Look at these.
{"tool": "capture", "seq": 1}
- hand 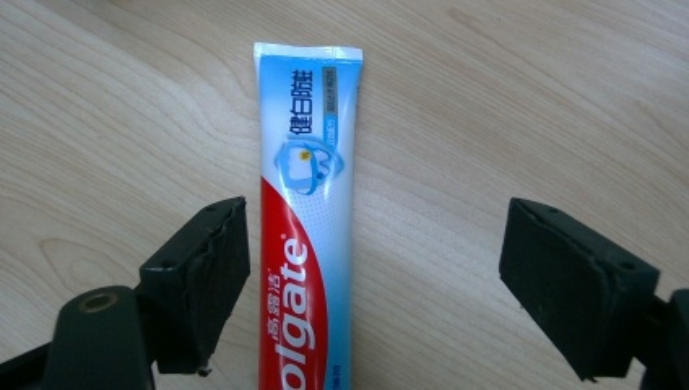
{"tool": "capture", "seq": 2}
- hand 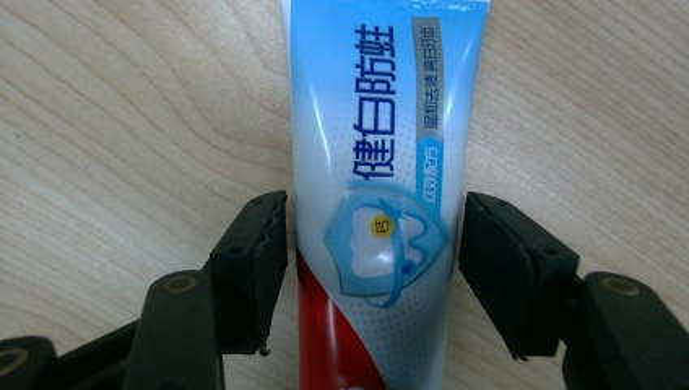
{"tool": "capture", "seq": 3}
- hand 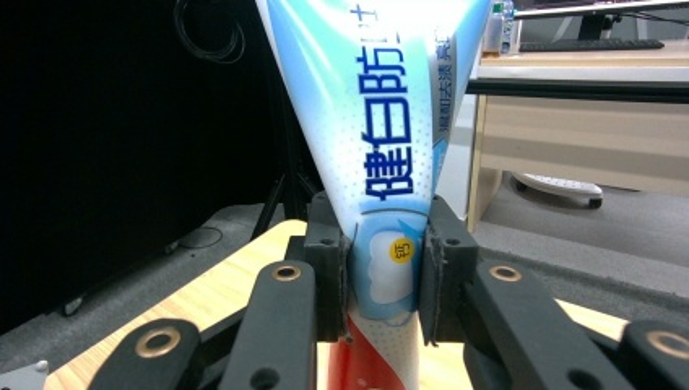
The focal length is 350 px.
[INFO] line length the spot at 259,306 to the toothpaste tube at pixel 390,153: 4.2 cm
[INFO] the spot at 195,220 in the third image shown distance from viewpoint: 153.0 cm
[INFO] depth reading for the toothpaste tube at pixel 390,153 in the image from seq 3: 7.9 cm
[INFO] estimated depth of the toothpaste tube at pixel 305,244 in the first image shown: 15.1 cm
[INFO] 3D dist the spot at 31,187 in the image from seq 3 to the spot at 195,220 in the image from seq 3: 59.5 cm
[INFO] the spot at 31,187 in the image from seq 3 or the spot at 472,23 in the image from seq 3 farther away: the spot at 31,187 in the image from seq 3
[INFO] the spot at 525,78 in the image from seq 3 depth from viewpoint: 112.6 cm
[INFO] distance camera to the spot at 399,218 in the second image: 8.8 cm
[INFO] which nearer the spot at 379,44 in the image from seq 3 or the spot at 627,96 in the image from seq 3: the spot at 379,44 in the image from seq 3
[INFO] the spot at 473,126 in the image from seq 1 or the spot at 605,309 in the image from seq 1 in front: the spot at 605,309 in the image from seq 1
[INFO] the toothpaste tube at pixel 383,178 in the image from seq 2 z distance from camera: 8.8 cm
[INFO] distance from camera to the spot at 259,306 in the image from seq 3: 6.0 cm
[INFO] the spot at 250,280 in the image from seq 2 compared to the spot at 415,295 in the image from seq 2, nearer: the spot at 250,280 in the image from seq 2
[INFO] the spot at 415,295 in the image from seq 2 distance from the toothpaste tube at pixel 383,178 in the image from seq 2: 3.0 cm
